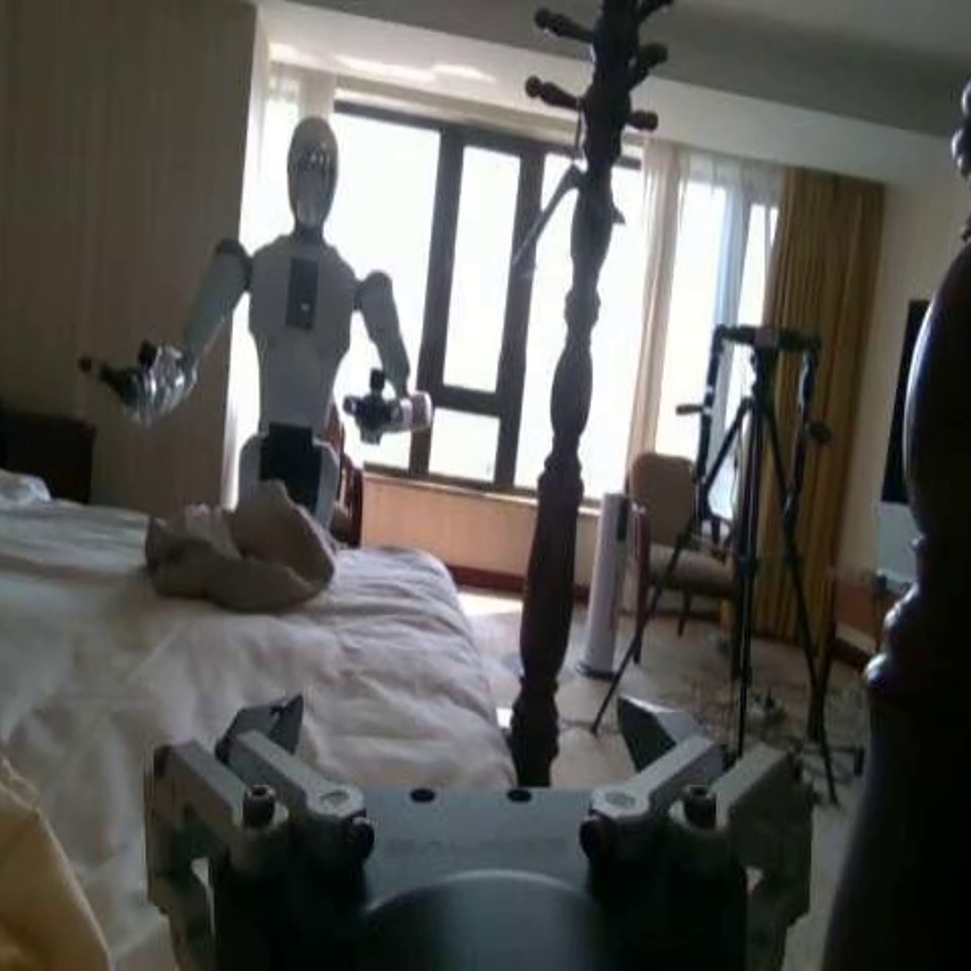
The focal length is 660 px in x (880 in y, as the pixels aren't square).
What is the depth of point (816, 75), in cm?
337.4
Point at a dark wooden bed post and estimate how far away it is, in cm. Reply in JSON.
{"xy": [961, 753], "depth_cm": 33.7}
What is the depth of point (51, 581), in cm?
105.5
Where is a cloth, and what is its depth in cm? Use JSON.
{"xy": [290, 551], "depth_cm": 122.3}
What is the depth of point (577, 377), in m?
1.233
